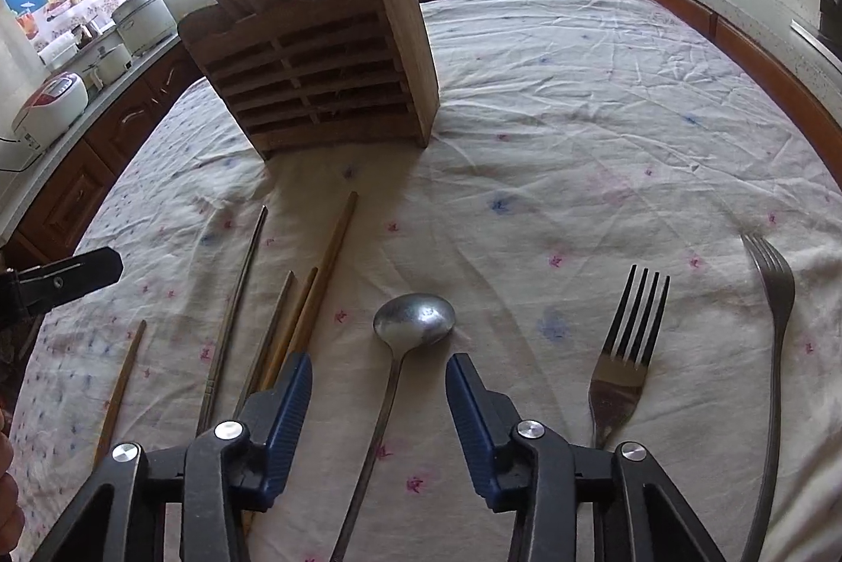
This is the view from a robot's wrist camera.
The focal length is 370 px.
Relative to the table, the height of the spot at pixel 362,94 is 41mm.
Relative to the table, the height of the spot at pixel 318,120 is 26mm.
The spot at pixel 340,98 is 41mm above the table.
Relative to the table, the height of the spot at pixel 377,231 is 0mm.
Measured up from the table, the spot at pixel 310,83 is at 56mm.
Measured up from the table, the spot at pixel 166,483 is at 83mm.
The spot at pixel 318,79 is 58mm above the table.
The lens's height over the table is 143mm.
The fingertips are 22mm off the table.
